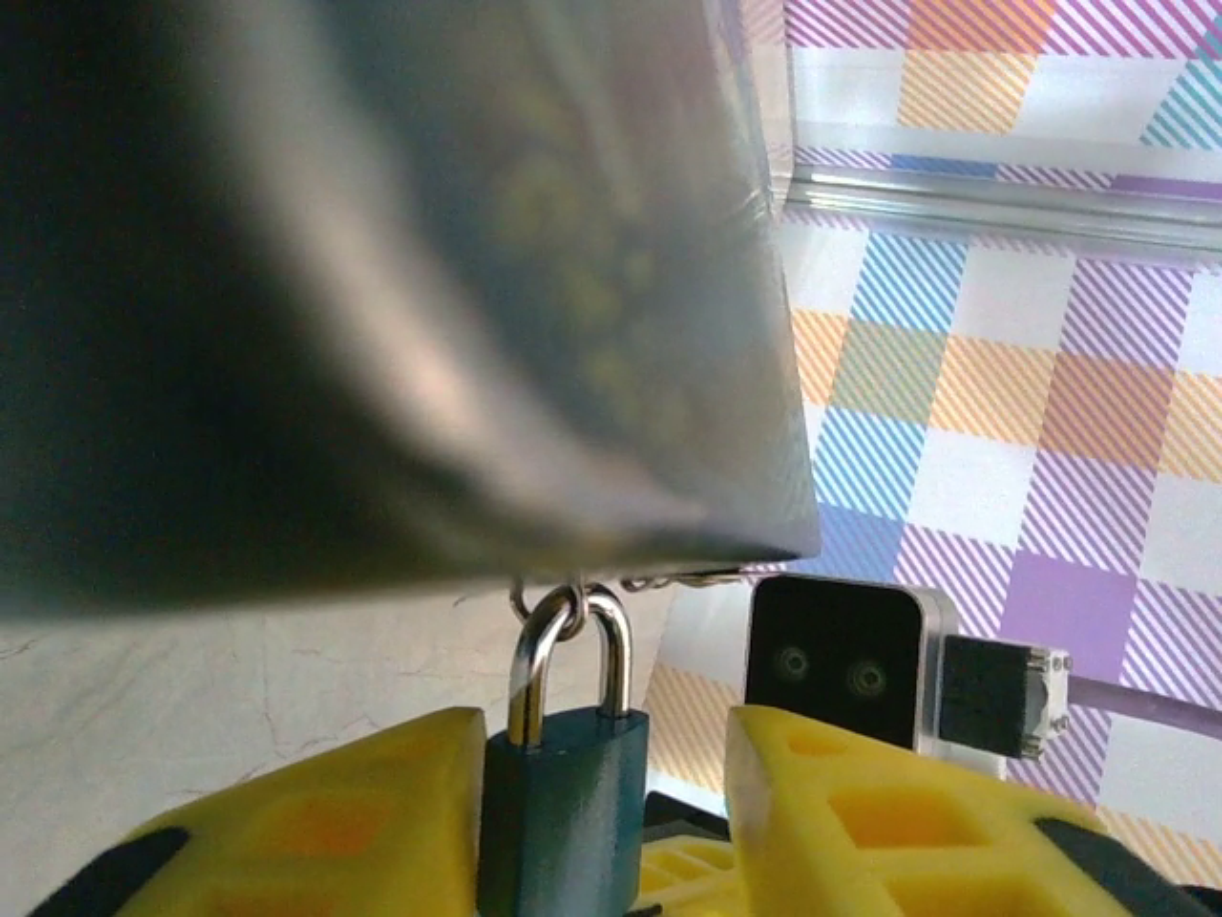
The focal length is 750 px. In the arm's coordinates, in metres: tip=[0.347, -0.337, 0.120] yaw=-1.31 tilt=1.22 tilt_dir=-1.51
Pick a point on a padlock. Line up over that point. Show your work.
Padlock: pixel (562, 816)
Spot straight below the gripper: (606, 744)
Error right in the image ~ -0.012 m
Error up in the image ~ 0.003 m
Image right, in the arm's axes = (cos(yaw), sin(yaw)) = (cos(-1.31), sin(-1.31)) = (0.258, -0.966)
Image up, in the arm's axes = (-sin(yaw), cos(yaw)) = (0.966, 0.258)
Move = error right * image right + error up * image up = -0.012 * (0.258, -0.966) + 0.003 * (0.966, 0.258) = (0.000, 0.012) m
Target = tip + move = (0.347, -0.337) + (0.000, 0.012) = (0.347, -0.325) m
Length of the move = sqrt(0.000**2 + 0.012**2) = 0.012 m
Already lined up (within 0.02 m)? 0.012 < 0.02, so yes
